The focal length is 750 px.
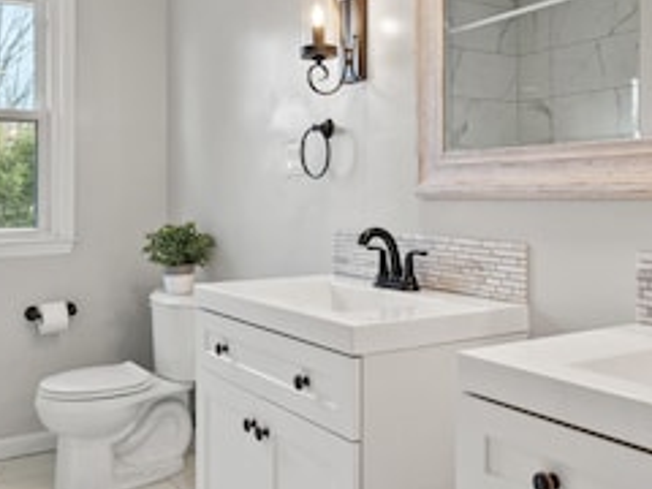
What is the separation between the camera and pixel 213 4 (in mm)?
3196

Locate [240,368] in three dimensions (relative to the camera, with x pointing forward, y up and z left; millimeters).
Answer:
(1925, -309, 220)

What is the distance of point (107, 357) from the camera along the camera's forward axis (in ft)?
11.7

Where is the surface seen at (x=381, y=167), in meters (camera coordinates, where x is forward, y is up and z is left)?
(2.23, 0.24, -0.16)

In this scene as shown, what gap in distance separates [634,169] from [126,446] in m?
2.27

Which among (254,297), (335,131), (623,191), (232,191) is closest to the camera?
(623,191)

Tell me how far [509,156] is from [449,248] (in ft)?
1.03

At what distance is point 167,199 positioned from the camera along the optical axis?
3.69m

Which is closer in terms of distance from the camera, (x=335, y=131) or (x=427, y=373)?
(x=427, y=373)

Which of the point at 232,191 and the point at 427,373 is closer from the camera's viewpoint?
the point at 427,373

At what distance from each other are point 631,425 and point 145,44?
3.13 metres

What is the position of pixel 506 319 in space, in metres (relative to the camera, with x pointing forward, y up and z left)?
(1.74, -0.17, -0.41)

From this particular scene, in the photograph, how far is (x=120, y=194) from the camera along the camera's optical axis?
3.58 m

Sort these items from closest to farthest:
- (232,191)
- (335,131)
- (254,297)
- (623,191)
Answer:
1. (623,191)
2. (254,297)
3. (335,131)
4. (232,191)

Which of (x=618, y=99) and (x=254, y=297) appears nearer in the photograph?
(x=618, y=99)

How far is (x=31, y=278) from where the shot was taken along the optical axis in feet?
11.0

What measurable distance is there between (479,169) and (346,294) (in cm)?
55

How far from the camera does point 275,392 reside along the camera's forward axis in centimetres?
178

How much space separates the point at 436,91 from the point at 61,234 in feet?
6.91

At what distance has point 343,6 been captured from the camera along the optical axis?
2292 mm

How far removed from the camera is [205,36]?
3.28 meters

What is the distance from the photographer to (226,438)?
2.00 m

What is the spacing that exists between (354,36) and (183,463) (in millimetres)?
1959
